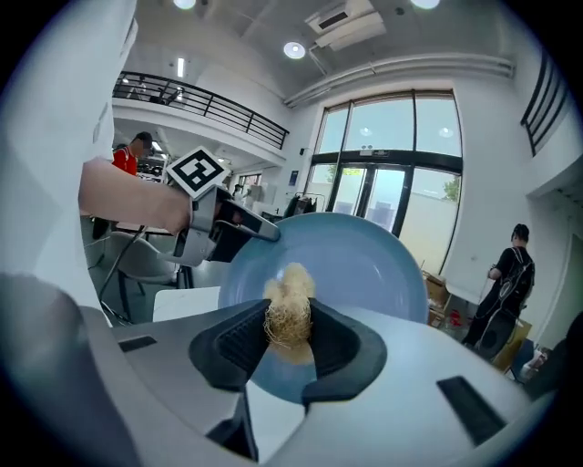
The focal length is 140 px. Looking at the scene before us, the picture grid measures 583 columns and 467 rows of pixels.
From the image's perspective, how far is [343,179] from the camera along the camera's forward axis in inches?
120.69

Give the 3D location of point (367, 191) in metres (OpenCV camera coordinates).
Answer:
(1.660, -0.845, 2.628)

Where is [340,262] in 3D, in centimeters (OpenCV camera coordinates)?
(8.3, 5.1, 21.3)

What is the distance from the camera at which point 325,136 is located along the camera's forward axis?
3.512 metres

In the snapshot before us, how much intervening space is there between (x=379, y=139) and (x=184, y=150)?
250.76 inches

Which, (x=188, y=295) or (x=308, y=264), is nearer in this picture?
(x=308, y=264)

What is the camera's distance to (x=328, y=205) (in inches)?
128.52

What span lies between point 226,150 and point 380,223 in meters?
5.164

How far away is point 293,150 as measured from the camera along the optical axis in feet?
13.132

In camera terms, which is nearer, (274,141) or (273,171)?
(274,141)

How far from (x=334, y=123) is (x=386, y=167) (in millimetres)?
2136

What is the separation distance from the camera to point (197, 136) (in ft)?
9.933

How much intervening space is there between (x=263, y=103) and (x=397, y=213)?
191.79 inches

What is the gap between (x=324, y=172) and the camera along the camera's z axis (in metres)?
3.480

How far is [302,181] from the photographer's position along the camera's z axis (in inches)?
149.41

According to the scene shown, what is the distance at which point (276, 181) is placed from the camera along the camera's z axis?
455.4cm

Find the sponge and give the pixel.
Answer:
(290, 310)

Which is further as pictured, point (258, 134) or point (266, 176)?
point (266, 176)
